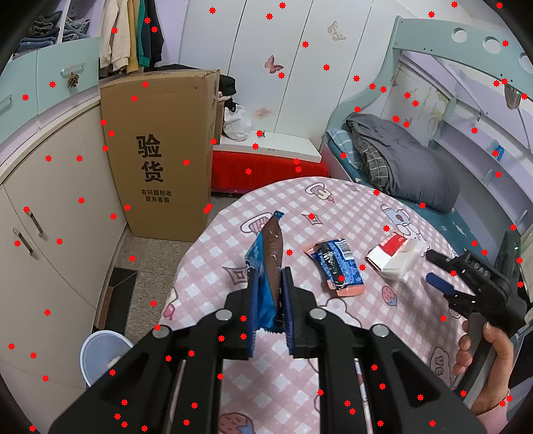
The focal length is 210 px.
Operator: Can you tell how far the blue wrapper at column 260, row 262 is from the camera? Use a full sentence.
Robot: The estimated depth of the blue wrapper at column 260, row 262 from the camera is 4.7 inches.
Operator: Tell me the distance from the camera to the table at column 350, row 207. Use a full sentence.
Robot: The distance from the camera to the table at column 350, row 207 is 13.2 inches.
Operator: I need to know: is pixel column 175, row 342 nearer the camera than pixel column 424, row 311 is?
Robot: Yes.
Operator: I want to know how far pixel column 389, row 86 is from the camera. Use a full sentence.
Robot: The camera's distance to pixel column 389, row 86 comes out to 42.9 inches.
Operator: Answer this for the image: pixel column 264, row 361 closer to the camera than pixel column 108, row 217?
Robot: Yes.
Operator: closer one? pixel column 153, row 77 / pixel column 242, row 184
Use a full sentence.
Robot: In the depth comparison of pixel column 153, row 77 and pixel column 242, row 184, the closer one is pixel column 153, row 77.
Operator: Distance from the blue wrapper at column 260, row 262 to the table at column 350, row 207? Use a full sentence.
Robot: distance from the table at column 350, row 207 to the blue wrapper at column 260, row 262 is roughly 10.4 inches
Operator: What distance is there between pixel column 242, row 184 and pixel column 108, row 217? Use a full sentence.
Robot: In the real scene, pixel column 242, row 184 and pixel column 108, row 217 are separated by 31.8 inches, point to point.
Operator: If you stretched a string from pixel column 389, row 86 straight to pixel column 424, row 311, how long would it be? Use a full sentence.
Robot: The straight-line distance between pixel column 389, row 86 and pixel column 424, row 311 is 63.2 inches.
